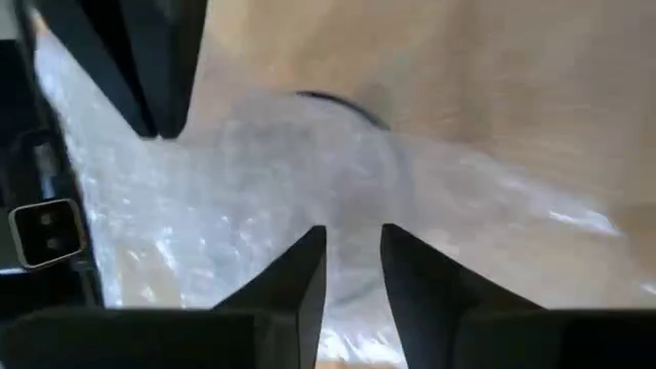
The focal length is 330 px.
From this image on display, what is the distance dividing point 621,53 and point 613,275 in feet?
0.43

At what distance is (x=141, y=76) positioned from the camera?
0.267 feet

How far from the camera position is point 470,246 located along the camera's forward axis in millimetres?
217

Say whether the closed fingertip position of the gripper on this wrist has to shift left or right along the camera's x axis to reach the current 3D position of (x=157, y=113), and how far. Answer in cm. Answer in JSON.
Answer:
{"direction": "left", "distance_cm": 5.6}

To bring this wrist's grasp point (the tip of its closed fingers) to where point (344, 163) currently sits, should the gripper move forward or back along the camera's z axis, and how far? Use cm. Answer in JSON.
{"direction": "forward", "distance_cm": 11.4}

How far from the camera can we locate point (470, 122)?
0.21 m

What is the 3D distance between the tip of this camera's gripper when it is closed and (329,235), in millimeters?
125

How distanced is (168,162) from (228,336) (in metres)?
0.24

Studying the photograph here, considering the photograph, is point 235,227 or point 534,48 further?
point 235,227

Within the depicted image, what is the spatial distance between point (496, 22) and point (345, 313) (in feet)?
0.69

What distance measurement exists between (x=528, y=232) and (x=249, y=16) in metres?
0.23

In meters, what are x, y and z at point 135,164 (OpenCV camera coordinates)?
(-0.144, -0.016, 0.251)

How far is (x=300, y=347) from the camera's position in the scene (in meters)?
0.06

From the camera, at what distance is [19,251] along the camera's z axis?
0.22 metres

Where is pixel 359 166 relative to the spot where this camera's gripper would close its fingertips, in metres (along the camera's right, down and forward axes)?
(0.011, -0.031, 0.113)

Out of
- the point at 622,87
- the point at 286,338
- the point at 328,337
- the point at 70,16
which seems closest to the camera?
the point at 286,338

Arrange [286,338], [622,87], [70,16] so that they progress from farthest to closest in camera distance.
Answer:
[622,87], [70,16], [286,338]

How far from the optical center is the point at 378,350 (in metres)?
0.24

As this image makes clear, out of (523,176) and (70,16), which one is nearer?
(70,16)

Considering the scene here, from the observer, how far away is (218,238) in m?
0.25

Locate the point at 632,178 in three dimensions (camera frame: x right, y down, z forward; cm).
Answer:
(18.1, -0.4, 19.5)

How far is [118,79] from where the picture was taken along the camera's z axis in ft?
0.27

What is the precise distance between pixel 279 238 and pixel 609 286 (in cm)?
21.4

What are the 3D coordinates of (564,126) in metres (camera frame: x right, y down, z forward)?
(0.142, -0.035, 0.197)

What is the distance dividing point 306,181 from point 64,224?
7.39 inches

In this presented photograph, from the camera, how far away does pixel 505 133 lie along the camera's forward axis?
20.3 cm

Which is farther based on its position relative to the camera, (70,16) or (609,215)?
(609,215)
